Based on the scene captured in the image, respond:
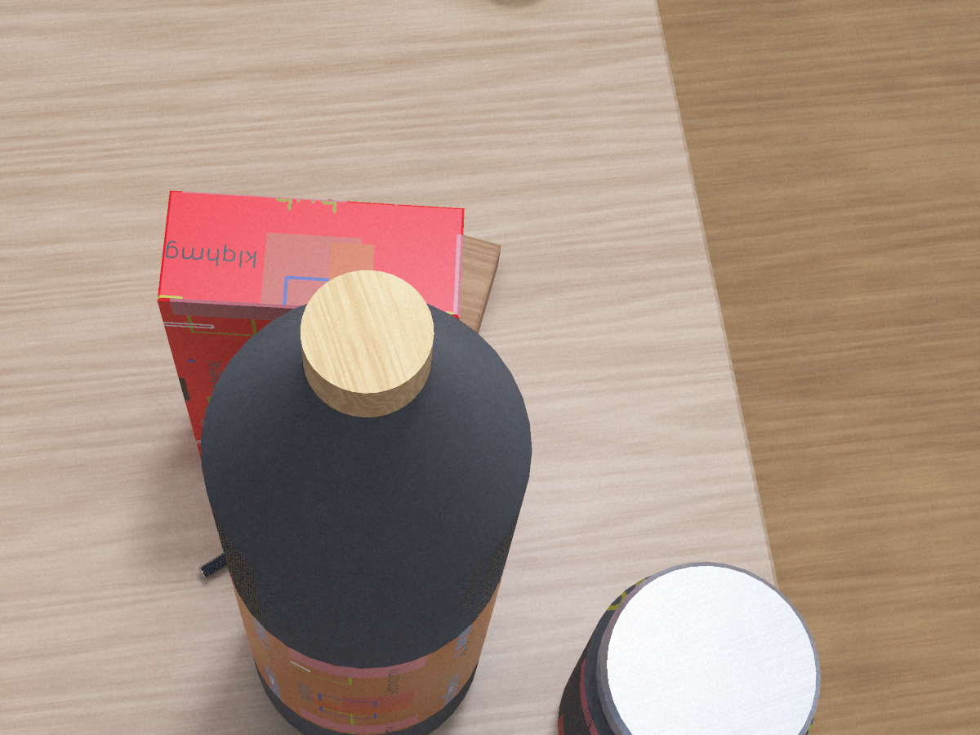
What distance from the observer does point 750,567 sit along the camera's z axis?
70.8 cm

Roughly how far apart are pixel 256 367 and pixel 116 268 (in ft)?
1.000

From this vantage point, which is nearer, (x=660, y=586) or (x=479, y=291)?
(x=660, y=586)

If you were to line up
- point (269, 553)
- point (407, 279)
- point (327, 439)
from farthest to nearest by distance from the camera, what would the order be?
point (407, 279), point (269, 553), point (327, 439)

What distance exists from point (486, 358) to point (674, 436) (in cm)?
27.1

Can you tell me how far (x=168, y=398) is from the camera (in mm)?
718

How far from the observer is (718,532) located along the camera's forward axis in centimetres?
71.3

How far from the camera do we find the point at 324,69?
779 mm

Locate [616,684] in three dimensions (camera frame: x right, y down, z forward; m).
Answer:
(0.041, 0.102, 0.571)

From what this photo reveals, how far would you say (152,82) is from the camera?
77.1cm

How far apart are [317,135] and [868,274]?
2.750ft

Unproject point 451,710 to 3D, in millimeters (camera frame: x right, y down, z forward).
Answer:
(-15, 129, 666)

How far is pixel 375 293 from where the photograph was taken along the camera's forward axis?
0.402 m

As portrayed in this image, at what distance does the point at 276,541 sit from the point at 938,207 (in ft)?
3.890

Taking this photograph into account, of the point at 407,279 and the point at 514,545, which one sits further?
the point at 514,545

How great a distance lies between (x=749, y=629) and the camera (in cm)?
58.1

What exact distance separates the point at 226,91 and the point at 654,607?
323mm

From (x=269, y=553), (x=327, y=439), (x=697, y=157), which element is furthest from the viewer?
(x=697, y=157)

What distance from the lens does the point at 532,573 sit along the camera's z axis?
0.701 meters

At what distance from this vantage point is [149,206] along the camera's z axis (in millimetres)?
749

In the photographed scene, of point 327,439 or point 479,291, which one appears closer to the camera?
point 327,439

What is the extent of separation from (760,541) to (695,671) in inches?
5.80

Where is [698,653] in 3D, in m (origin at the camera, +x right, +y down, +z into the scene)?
(0.068, 0.093, 0.577)
